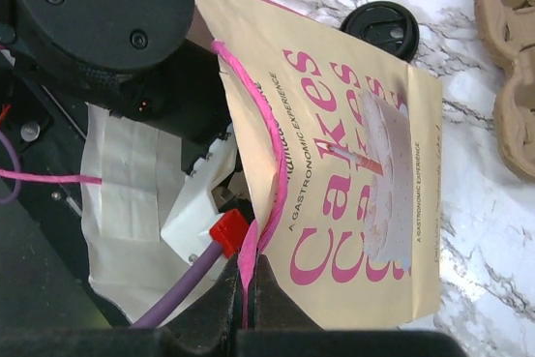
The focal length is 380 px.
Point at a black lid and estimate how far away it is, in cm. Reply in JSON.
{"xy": [383, 24], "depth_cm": 41.6}
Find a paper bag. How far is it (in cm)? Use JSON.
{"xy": [353, 250], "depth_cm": 20.8}
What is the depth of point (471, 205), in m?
0.39
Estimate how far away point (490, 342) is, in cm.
37.8
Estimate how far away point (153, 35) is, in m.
0.13
